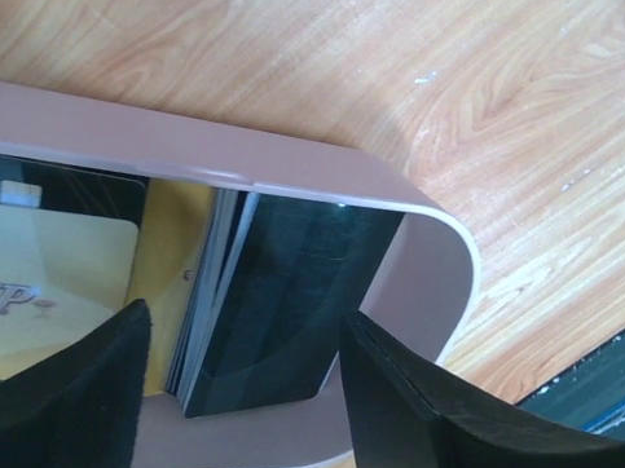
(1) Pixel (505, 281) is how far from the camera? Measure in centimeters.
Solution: Roughly 24.3 centimeters from the viewpoint.
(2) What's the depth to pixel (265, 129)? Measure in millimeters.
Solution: 162 millimeters.
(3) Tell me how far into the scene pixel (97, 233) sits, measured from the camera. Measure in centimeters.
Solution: Its depth is about 12.9 centimeters.
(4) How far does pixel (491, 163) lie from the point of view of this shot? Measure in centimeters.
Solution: Depth: 20.4 centimeters.
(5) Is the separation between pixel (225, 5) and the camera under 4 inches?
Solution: no
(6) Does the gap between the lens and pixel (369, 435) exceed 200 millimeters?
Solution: no
